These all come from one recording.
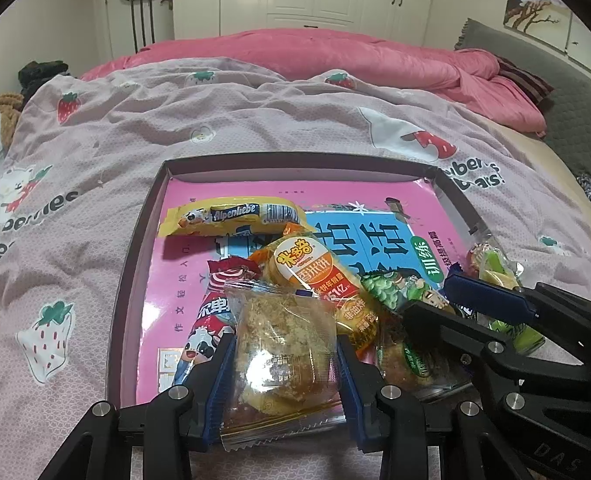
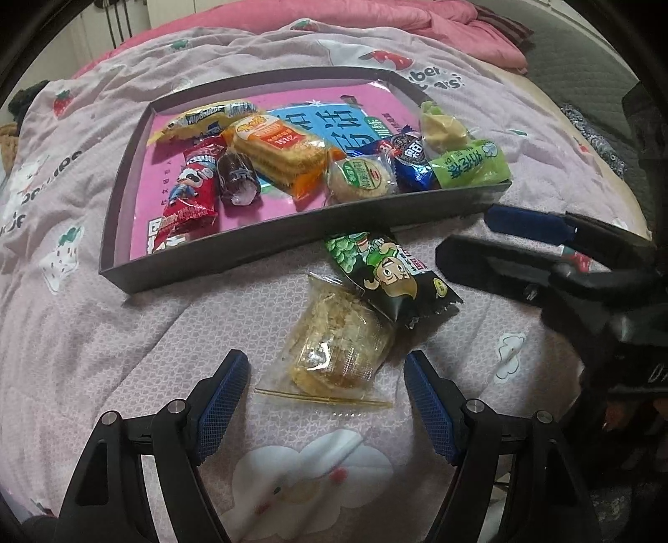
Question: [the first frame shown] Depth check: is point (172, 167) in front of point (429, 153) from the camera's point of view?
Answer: yes

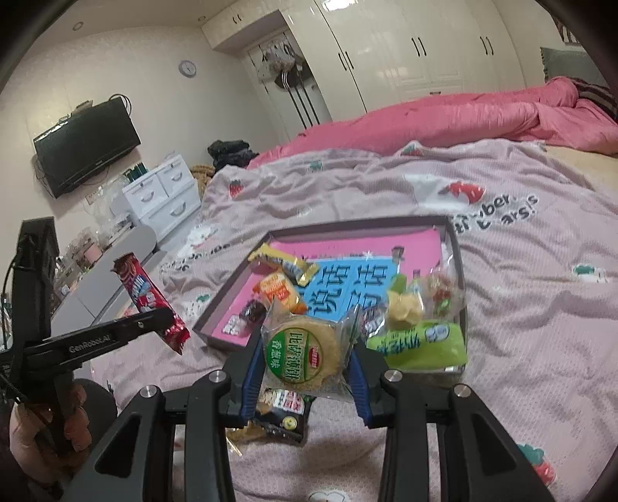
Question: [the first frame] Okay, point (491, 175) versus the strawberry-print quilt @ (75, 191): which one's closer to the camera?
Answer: strawberry-print quilt @ (75, 191)

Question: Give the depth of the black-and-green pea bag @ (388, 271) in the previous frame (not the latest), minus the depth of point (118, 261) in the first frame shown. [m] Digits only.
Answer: -0.058

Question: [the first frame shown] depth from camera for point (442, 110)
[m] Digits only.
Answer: 0.476

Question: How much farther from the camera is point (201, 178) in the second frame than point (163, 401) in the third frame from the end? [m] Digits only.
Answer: 0.070

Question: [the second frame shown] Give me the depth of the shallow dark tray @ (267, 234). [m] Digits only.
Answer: 0.129

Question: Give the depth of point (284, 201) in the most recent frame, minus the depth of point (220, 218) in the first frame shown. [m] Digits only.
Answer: 0.332

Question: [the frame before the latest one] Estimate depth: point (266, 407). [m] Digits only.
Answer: 0.114

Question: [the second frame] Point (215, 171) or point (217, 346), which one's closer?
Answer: point (217, 346)

